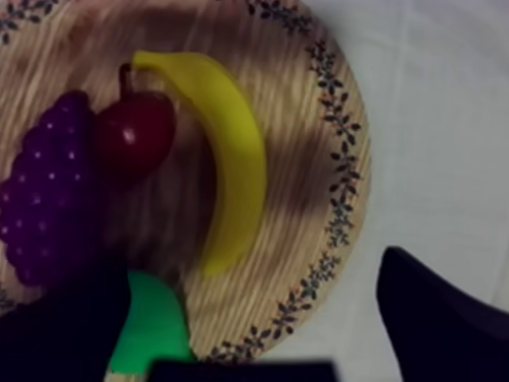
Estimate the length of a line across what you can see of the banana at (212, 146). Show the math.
Physical span ≈ 12.7 cm
Opposite edges: (181, 52), (248, 251)
Apparent span = sqrt((248 - 181)^2 + (251 - 52)^2) = 210 px
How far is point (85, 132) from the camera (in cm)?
20.0
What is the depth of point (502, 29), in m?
0.308
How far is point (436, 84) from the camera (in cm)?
29.4
